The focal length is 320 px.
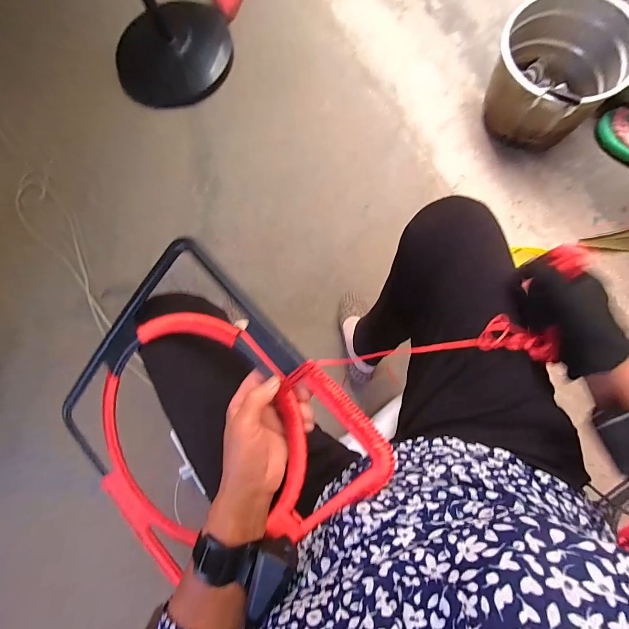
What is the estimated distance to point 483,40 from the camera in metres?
1.089

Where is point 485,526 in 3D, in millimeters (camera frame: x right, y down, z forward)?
(127, 158, 221)

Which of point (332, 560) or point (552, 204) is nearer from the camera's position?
point (332, 560)

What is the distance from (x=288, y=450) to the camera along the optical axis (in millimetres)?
322

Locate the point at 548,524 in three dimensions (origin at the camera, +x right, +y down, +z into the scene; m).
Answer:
(0.162, 0.146, 0.206)

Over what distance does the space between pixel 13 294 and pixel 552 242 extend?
71.19 inches

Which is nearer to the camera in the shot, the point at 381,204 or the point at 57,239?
the point at 381,204

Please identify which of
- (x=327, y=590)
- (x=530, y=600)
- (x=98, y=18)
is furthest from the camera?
(x=98, y=18)

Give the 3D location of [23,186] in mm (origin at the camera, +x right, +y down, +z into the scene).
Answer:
(-940, -407, 1086)

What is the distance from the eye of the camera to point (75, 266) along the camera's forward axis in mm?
1059

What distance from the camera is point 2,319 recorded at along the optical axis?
3.880ft

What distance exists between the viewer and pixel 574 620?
156mm

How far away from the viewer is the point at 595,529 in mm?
279

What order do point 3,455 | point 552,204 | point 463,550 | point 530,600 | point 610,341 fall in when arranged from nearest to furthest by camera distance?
point 530,600, point 463,550, point 610,341, point 552,204, point 3,455

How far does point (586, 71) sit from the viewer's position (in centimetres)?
90.3

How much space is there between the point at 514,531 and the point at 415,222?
14.69 inches

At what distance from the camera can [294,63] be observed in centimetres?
109.5

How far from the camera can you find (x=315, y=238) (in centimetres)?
97.0

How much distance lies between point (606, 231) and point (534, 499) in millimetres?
960

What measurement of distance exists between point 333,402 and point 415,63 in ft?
3.988

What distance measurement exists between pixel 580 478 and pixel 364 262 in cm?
68.6

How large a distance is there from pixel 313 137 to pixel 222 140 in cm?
29.6

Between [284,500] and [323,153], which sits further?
[323,153]
